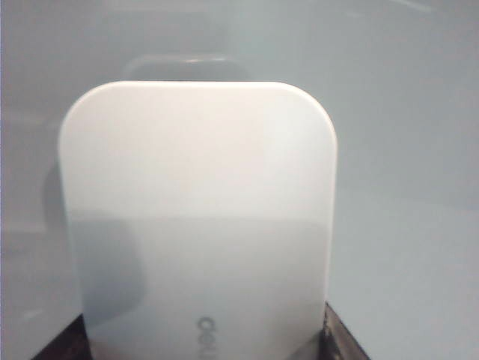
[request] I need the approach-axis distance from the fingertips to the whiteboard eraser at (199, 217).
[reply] Roughly 0.3 in.
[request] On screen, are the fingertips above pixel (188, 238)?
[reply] No.
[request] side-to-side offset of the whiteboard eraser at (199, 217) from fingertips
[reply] 0.1 in to the left.
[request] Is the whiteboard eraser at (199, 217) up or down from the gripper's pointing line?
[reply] Up.
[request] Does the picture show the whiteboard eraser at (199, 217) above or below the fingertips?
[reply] Above.
